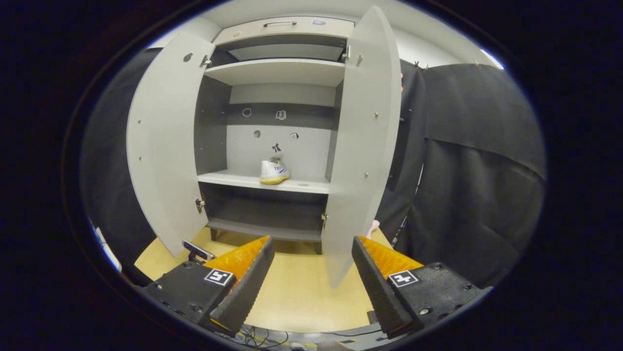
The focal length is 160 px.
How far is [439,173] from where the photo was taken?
32.34 inches

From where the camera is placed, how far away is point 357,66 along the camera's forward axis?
24.7 centimetres

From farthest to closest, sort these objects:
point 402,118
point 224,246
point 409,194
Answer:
1. point 409,194
2. point 402,118
3. point 224,246

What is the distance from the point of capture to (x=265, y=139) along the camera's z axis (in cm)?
66.7

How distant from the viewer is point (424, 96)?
0.784m

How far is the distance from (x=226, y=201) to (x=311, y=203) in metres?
0.425

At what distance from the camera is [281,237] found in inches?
19.78

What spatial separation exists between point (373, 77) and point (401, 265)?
0.283m

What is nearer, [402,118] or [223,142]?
[223,142]

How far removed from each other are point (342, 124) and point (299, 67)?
27.1cm

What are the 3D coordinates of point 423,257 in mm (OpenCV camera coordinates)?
(899, 723, 875)

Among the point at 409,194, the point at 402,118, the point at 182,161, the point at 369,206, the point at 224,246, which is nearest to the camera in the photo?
the point at 369,206

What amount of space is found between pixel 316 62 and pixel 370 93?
27.3 cm

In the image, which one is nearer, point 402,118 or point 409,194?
point 402,118

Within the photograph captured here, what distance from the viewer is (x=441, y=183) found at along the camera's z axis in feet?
2.656

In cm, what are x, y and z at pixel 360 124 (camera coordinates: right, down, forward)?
(8.8, -11.5, 26.2)

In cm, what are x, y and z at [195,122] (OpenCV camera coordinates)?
(-39.2, -21.7, 38.0)

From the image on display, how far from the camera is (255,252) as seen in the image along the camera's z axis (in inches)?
4.41

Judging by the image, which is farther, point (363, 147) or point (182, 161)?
point (182, 161)

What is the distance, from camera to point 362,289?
1.281 feet

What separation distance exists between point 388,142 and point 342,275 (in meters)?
0.327

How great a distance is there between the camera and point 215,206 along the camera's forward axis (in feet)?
1.880

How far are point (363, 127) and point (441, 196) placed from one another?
3.313 ft
